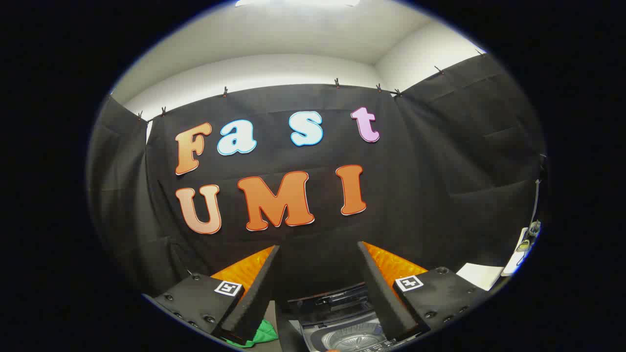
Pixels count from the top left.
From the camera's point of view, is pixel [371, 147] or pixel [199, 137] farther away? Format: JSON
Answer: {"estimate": "pixel [371, 147]"}
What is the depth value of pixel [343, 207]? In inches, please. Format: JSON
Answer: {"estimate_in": 34.2}
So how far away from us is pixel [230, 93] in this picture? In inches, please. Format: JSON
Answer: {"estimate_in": 30.5}
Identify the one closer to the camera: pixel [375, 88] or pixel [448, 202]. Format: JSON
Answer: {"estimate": "pixel [448, 202]"}
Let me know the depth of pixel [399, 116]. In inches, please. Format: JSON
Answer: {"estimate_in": 41.5}
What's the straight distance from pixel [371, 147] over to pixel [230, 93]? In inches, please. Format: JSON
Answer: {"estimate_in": 40.8}
